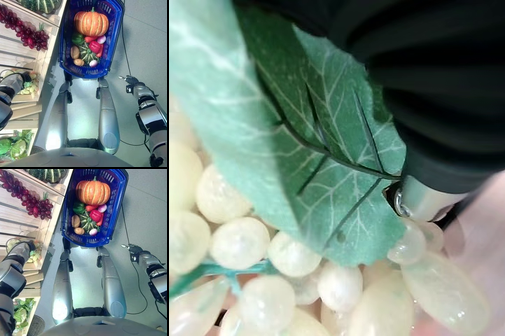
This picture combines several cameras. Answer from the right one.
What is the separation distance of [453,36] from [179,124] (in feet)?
0.357

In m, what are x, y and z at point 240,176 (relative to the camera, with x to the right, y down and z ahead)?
(-0.030, 0.003, 0.068)

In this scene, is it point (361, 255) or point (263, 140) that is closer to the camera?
point (263, 140)

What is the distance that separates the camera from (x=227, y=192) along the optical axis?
0.299 feet

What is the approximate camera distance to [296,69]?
0.062 m

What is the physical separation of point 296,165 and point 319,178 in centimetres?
1.0

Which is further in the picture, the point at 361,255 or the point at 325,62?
the point at 361,255

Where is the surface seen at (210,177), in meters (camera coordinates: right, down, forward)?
(-0.054, 0.004, 0.092)

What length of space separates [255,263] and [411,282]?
0.076 m

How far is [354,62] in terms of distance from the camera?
0.237 feet

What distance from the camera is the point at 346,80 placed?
74mm

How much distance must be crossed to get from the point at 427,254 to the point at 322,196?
6.7cm

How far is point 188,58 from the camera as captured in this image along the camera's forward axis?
4.8cm

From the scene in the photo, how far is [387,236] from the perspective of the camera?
0.099 meters

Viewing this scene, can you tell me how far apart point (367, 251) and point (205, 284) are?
0.072 m

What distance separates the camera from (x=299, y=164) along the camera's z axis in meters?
0.066

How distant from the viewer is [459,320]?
0.092m

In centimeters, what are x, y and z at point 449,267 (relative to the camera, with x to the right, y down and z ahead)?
(5.5, 4.9, 10.8)

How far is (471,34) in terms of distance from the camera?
0.130 feet

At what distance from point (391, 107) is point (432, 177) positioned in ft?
0.080

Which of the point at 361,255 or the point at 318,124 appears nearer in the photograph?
the point at 318,124
